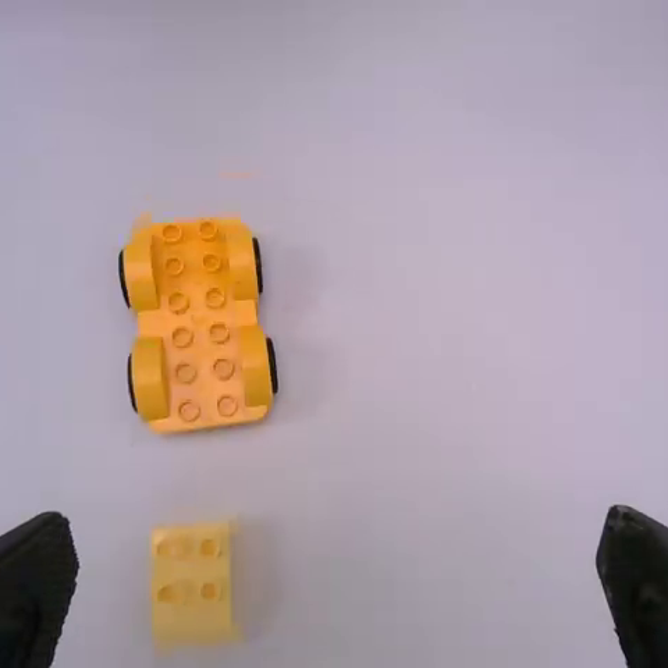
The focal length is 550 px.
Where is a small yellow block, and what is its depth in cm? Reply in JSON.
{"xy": [192, 555], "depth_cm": 21.9}
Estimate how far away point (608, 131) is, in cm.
31.9
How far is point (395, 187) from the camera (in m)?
0.292
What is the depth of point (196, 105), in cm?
28.8
